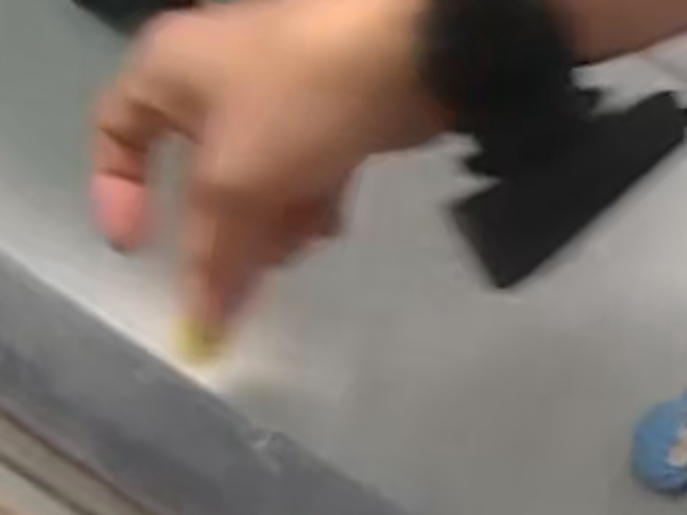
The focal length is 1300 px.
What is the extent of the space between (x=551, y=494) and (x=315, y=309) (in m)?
0.104

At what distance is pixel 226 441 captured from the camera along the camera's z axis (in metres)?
0.207

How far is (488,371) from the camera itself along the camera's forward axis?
0.446 meters

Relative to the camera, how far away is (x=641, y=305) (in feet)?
1.464

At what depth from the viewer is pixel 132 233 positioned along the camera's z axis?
38.3 centimetres

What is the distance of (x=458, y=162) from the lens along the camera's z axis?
1.177ft

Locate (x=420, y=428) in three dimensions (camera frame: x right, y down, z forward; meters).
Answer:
(0.026, 0.058, 0.440)

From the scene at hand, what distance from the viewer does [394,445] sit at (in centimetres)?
43.8

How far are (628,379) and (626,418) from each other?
0.014m

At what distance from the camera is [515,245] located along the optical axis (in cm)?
35.6

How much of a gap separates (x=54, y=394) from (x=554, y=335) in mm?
261

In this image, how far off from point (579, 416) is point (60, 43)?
0.249 metres

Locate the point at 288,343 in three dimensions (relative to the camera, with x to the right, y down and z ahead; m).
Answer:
(-0.018, 0.030, 0.451)

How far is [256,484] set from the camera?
0.666 ft

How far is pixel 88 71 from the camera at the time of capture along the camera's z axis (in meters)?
0.517

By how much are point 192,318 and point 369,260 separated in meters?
0.104

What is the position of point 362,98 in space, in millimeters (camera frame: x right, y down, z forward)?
(5, -38, 316)
